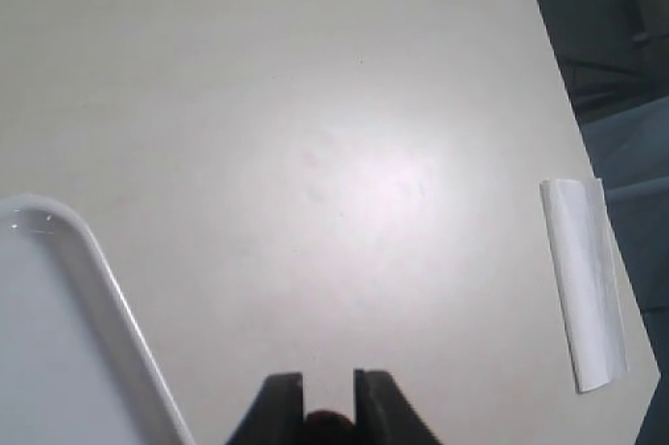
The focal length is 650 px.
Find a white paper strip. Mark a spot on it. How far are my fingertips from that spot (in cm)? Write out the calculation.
Where the fingertips would meet: at (328, 420), depth ≈ 12.0 cm
White paper strip: at (586, 284), depth ≈ 75.8 cm
Ahead = object depth - fingertip depth = 75.8 - 12.0 = 63.8 cm
Right of the fingertips ≈ 30.8 cm
Down from the fingertips ≈ 1.1 cm
Total distance = √(ahead² + right² + down²) = √(63.8² + 30.8² + 1.1²) = 70.9 cm
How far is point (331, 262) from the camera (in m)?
0.45
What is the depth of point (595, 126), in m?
2.29
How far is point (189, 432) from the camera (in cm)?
33.3
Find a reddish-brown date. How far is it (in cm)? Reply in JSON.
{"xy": [328, 431], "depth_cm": 11.3}
